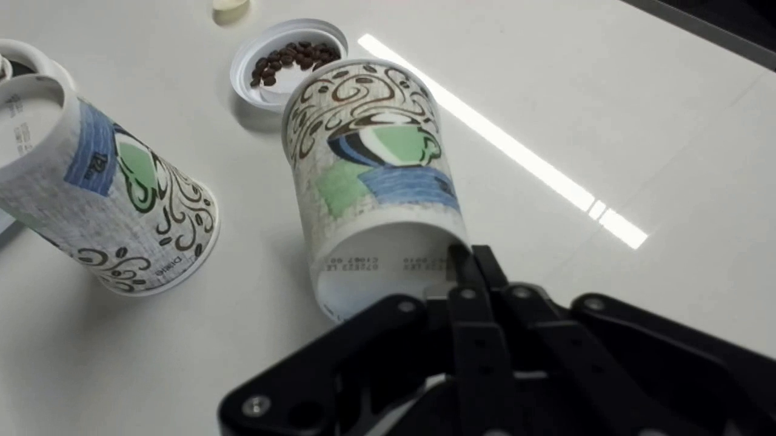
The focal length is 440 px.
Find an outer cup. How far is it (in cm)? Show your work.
Position in the image: (93, 189)
Edge pixels: (49, 241), (130, 134)
Span in pixels = √((130 - 49)² + (241 - 134)²) = 134 px
Physical span ≈ 6.8 cm
Distance from the camera = focal length × physical span / span in pixels = 440 × 6.8 / 134 = 22.3 cm
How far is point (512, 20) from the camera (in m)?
0.35
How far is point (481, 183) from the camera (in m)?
0.28
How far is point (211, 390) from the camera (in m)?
0.25
